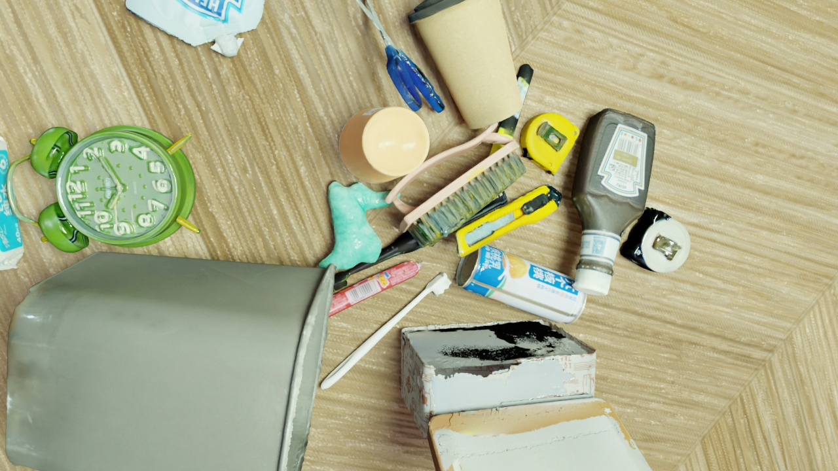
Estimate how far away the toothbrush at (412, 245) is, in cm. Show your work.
Opposite edges: (334, 280), (504, 193)
True size parallel to the image plane ≈ 20.2 cm
Apparent size = √((504 − 334)² + (280 − 193)²) = 191 px
Focal length ≈ 600 px
Distance = focal length × true size / apparent size = 600 × 20.2 / 191 = 63.5 cm
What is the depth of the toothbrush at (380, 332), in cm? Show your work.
Opposite edges: (324, 389), (447, 277)
True size parallel to the image plane ≈ 17.9 cm
Apparent size = √((447 − 324)² + (389 − 277)²) = 166 px
Distance = focal length × true size / apparent size = 600 × 17.9 / 166 = 64.7 cm
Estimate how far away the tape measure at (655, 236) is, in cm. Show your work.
Opposite edges: (632, 227), (685, 260)
True size parallel to the image plane ≈ 7.2 cm
Apparent size = √((685 − 632)² + (260 − 227)²) = 62 px
Distance = focal length × true size / apparent size = 600 × 7.2 / 62 = 69.7 cm
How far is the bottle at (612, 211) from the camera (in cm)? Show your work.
Opposite edges: (625, 113), (588, 294)
True size parallel to the image plane ≈ 19.7 cm
Apparent size = √((625 − 588)² + (294 − 113)²) = 185 px
Distance = focal length × true size / apparent size = 600 × 19.7 / 185 = 63.9 cm
